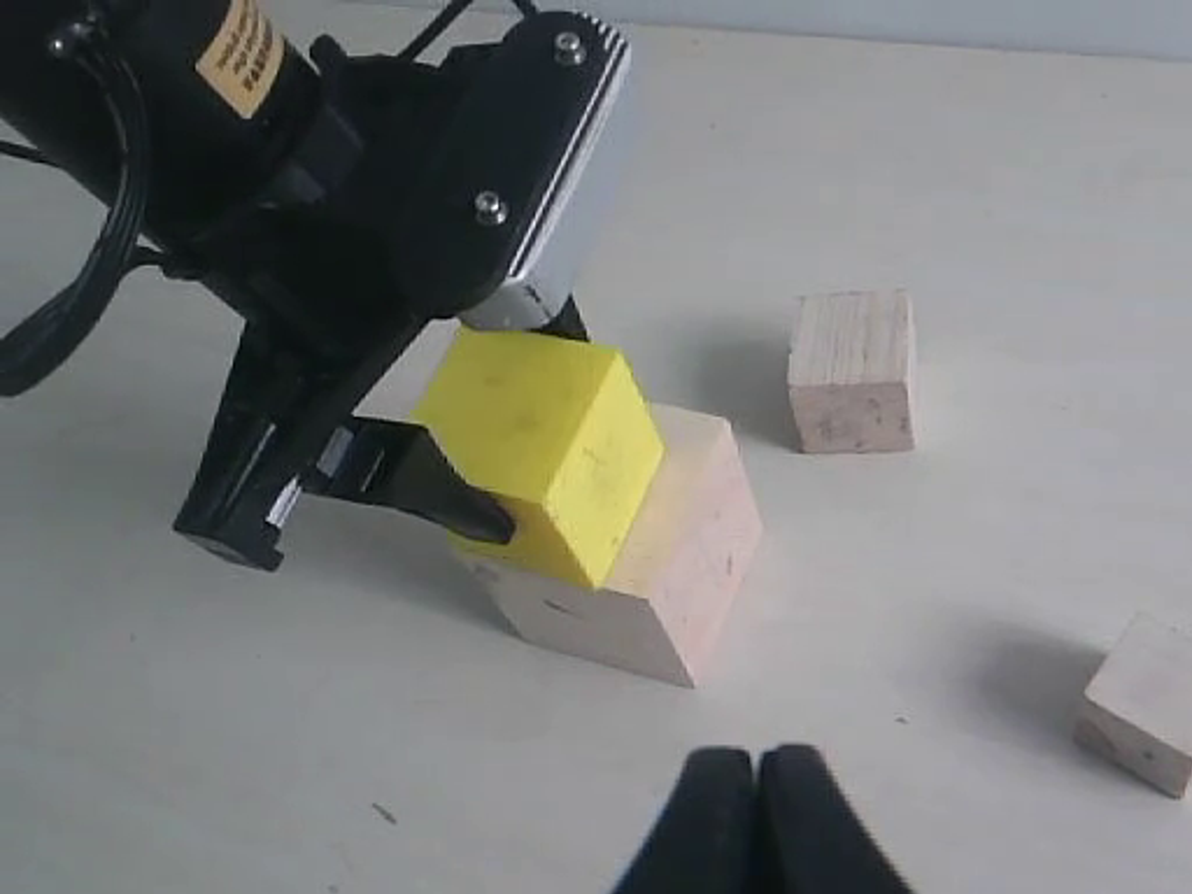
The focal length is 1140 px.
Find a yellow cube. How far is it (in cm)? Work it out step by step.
Pixel: (541, 420)
Endpoints: (414, 411), (648, 483)
Size in the image = √((648 - 414)² + (483 - 411)²) = 245 px
Actual size ≈ 8.3 cm
Distance from the camera = focal length · actual size / size in the image = 1140 · 8.3 / 245 = 38.6 cm
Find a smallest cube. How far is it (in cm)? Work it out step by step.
Pixel: (850, 371)
Endpoints: (850, 294), (850, 450)
Size in the image = 450 - 294 = 156 px
Actual size ≈ 6.6 cm
Distance from the camera = focal length · actual size / size in the image = 1140 · 6.6 / 156 = 48.2 cm
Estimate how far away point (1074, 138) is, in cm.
58.3
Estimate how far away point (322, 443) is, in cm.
29.9
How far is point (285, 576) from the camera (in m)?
0.53
